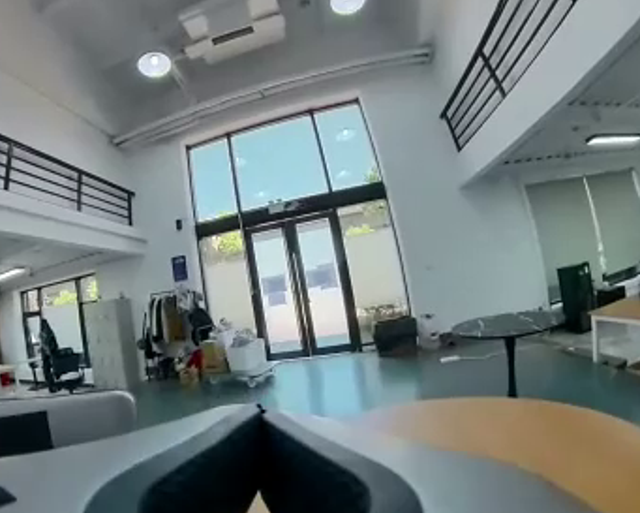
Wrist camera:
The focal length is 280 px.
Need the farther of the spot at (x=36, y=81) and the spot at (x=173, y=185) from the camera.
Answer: the spot at (x=173, y=185)
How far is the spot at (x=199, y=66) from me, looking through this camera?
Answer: 4.15 m
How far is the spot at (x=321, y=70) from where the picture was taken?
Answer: 4.20 m
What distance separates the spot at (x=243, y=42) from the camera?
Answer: 3.60 m
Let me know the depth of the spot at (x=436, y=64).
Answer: 4.12 m
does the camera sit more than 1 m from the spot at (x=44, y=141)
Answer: yes
